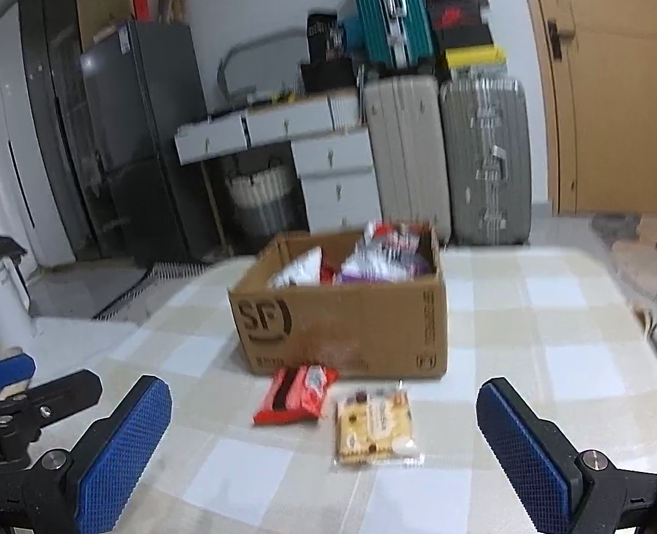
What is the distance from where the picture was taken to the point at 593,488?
0.171 ft

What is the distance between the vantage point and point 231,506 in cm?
23.1

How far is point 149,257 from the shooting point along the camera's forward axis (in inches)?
85.27

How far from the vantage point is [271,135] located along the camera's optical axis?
1611 millimetres

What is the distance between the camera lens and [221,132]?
165.3cm

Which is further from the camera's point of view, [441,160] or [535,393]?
[441,160]

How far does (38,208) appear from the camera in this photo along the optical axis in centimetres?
240.7

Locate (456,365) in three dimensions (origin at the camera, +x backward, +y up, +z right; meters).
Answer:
(-0.333, -0.093, 0.122)

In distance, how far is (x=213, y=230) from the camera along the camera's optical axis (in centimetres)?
214.1

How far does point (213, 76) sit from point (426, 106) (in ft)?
4.505

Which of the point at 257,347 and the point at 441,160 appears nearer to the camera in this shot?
the point at 257,347

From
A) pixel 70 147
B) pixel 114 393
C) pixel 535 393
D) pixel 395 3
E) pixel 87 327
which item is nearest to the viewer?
pixel 535 393

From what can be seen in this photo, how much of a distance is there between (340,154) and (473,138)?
574 millimetres

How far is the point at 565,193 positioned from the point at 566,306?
1.744 meters

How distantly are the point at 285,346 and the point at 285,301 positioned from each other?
5.0 centimetres

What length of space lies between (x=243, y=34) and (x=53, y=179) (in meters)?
1.800

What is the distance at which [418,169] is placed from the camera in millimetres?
1524

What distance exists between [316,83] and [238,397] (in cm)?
160.5

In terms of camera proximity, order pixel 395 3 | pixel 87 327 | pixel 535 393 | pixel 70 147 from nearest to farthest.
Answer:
pixel 535 393
pixel 87 327
pixel 395 3
pixel 70 147

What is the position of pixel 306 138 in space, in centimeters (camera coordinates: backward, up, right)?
(-159.3, 56.9, -9.5)

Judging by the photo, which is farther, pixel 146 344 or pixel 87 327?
pixel 87 327

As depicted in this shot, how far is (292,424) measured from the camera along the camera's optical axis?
0.302 metres

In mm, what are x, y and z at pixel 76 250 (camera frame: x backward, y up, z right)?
(-2486, 147, -2000)
